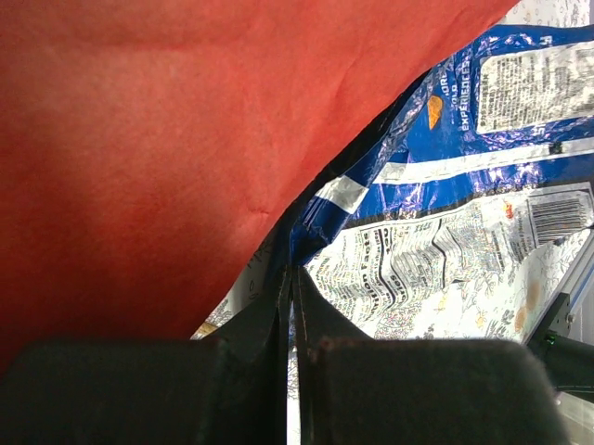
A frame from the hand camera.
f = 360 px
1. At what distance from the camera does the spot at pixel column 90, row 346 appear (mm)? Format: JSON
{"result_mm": 34}
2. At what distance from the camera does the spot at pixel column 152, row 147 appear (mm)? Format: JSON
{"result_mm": 85}
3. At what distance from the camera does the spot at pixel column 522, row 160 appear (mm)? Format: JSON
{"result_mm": 257}
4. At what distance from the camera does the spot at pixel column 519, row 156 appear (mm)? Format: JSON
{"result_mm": 254}
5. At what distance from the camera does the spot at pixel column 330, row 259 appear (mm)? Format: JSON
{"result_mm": 189}
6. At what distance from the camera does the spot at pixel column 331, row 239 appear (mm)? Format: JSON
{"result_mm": 153}
